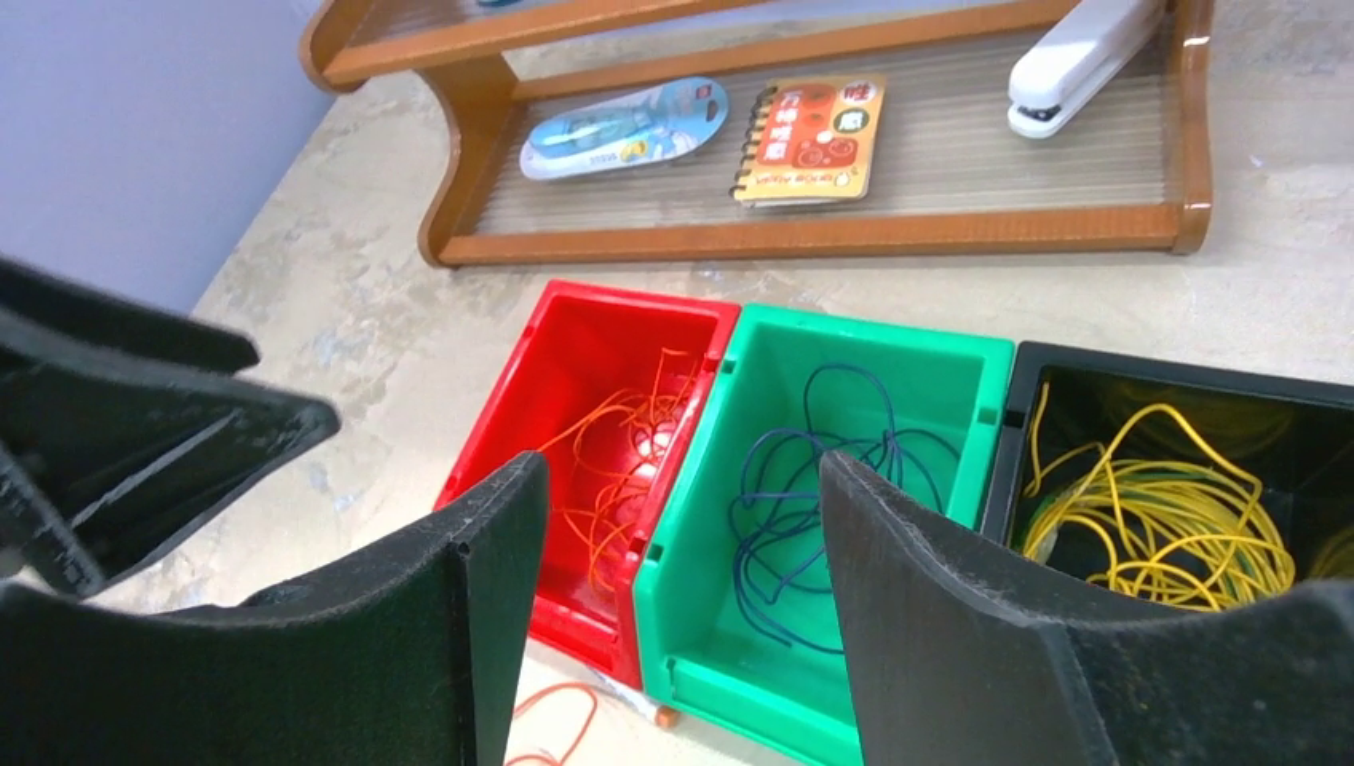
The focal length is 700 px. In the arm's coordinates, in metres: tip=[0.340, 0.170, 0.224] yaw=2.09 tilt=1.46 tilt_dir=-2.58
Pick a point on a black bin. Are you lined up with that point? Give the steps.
Black bin: at (1276, 422)
Spot straight below the gripper: (856, 651)
Error right in the image ≈ 0.167 m
Error up in the image ≈ 0.053 m
Image right, in the arm's axes = (cos(yaw), sin(yaw)) = (cos(2.09), sin(2.09)) = (-0.496, 0.868)
Image up, in the arm's axes = (-sin(yaw), cos(yaw)) = (-0.868, -0.496)
Move = error right × image right + error up × image up = 0.167 × (-0.496, 0.868) + 0.053 × (-0.868, -0.496) = (-0.129, 0.119) m
Goal = tip + move = (0.340, 0.170) + (-0.129, 0.119) = (0.211, 0.289) m
Distance to move = √((-0.129)² + 0.119²) = 0.176 m
Lined up (within 0.02 m)? 0.176 ≥ 0.02, so no
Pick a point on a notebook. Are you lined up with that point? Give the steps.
Notebook: at (815, 112)
Spot straight below the gripper: (856, 651)
Error right in the image ≈ 0.022 m (measured in the arm's xy plane; from this camera angle, the point appears left of the landing spot)
Error up in the image ≈ 0.320 m
Image right, in the arm's axes = (cos(yaw), sin(yaw)) = (cos(2.09), sin(2.09)) = (-0.496, 0.868)
Image up, in the arm's axes = (-sin(yaw), cos(yaw)) = (-0.868, -0.496)
Move = error right × image right + error up × image up = 0.022 × (-0.496, 0.868) + 0.320 × (-0.868, -0.496) = (-0.289, -0.140) m
Goal = tip + move = (0.340, 0.170) + (-0.289, -0.140) = (0.051, 0.030) m
Distance to move = √((-0.289)² + (-0.140)²) = 0.321 m
Lined up (within 0.02 m)? 0.321 ≥ 0.02, so no
